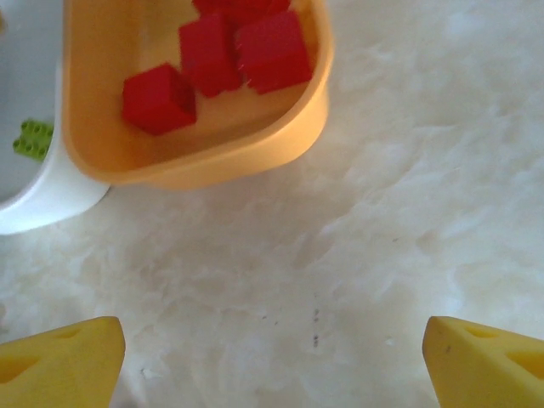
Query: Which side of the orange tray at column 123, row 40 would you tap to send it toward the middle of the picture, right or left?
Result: Left
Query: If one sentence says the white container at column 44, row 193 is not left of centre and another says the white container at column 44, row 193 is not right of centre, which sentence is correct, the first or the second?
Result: The second
